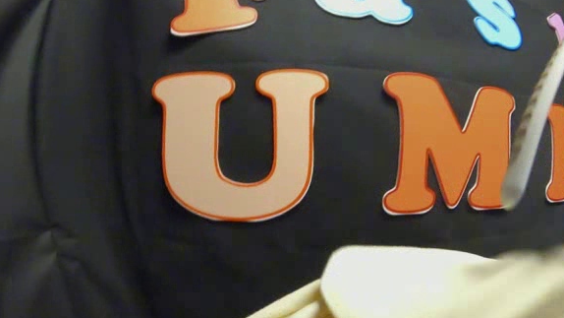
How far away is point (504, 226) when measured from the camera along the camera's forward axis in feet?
1.923

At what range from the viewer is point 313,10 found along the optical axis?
0.626m

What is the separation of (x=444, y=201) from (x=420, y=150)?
0.137 m

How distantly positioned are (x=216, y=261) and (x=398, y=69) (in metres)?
0.588

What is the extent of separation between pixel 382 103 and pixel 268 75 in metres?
0.235

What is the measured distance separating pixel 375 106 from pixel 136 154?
0.502m

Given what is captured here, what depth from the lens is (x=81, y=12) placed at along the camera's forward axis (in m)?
0.578

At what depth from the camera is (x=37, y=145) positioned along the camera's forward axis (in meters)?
0.509

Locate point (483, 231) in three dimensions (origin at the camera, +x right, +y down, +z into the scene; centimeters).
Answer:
(46.5, 17.7, 59.3)

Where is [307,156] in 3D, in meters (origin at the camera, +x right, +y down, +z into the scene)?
(0.047, -0.007, 0.591)

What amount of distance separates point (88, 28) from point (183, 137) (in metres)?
0.407

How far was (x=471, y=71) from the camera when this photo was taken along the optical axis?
0.603 metres

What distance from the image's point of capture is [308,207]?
1.948ft

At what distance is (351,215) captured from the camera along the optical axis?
1.954ft

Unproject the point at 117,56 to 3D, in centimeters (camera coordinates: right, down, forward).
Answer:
(-36.5, -27.0, 60.7)

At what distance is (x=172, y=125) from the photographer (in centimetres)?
59.0

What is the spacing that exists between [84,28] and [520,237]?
47.03 inches

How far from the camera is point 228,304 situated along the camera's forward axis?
590mm
